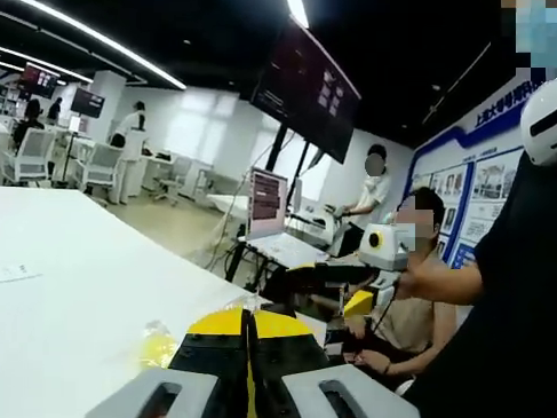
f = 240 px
The spot at pixel column 49, row 135 is how far from the camera? Give it in m.
1.53
Taking depth into account, what's the distance between the spot at pixel column 49, row 135 and the monitor seen at column 268, row 203? Give it in m.
2.43
The monitor seen at column 268, row 203 or the spot at pixel column 232, row 75, farther from camera?
spot at pixel column 232, row 75
is the camera less than 2.2 metres away from the spot at pixel column 363, row 146
No.
Which is the more faraway one, the spot at pixel column 317, row 330 or the spot at pixel column 94, row 112?
spot at pixel column 94, row 112
distance camera the spot at pixel column 144, row 289
Give it in m.
0.48
Tell me the distance from the camera to the spot at pixel column 349, row 132. Give it in m.
1.04
